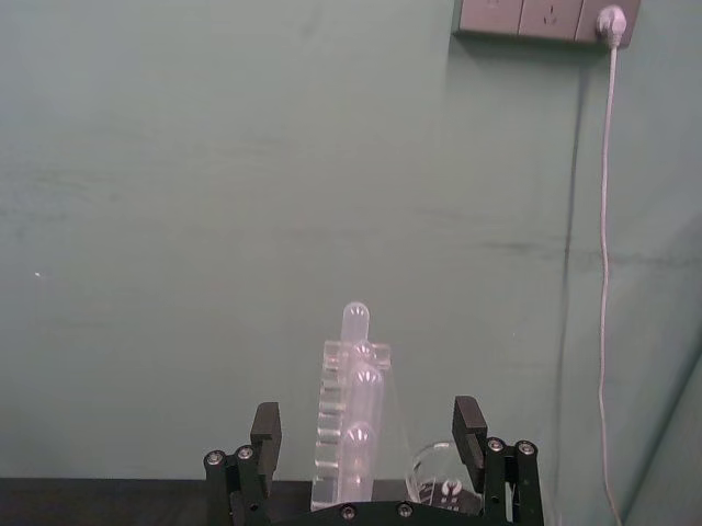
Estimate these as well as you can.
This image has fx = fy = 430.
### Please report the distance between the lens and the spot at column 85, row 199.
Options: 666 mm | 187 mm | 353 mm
666 mm

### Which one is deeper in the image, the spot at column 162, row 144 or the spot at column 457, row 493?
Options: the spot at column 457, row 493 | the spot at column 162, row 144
the spot at column 162, row 144

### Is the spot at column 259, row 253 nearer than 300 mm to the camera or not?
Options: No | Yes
No

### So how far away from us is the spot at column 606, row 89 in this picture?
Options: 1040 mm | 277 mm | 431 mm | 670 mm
670 mm

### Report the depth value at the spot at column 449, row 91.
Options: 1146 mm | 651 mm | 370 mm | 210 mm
651 mm

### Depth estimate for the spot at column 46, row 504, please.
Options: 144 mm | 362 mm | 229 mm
362 mm

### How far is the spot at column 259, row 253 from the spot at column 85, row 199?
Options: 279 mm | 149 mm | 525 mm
279 mm

